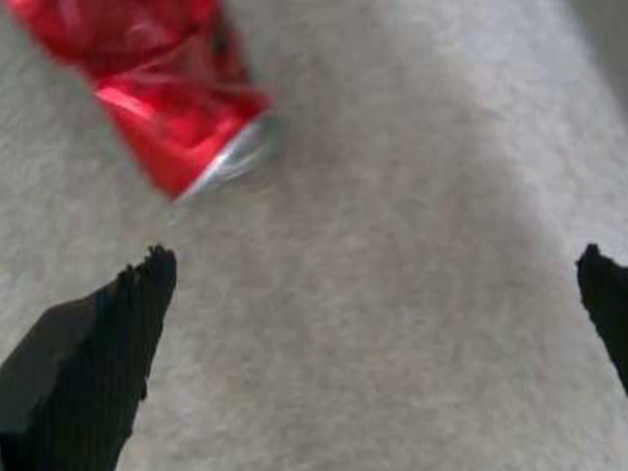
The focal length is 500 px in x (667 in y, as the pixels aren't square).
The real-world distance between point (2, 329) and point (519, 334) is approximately 24.4 cm.
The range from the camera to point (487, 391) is 25.6 cm.
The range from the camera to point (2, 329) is 18.3 cm.
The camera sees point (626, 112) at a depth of 33.7 cm.
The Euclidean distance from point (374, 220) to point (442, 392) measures 7.4 cm.
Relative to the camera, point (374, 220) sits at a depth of 24.8 cm.
